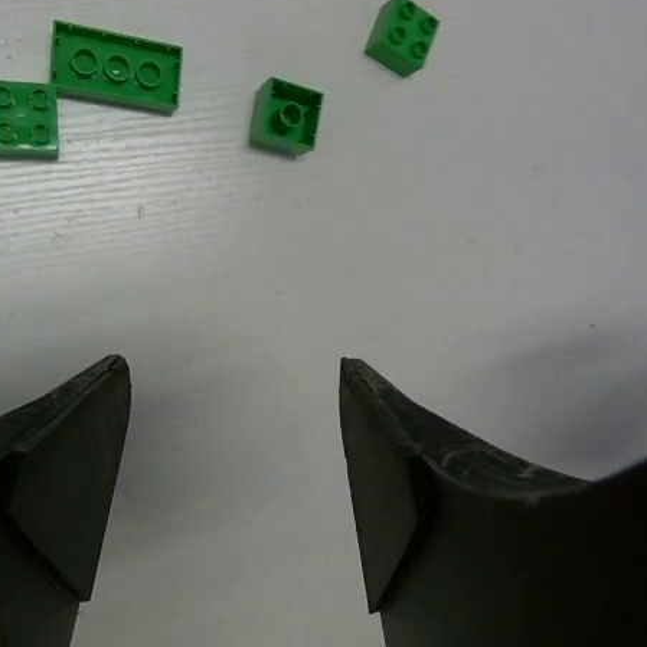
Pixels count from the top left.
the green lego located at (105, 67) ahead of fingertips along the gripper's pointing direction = 18.6 centimeters
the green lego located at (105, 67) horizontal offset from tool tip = 6.9 centimeters to the left
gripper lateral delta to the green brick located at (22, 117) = 10.3 centimeters to the left
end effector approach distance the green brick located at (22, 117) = 15.1 centimeters
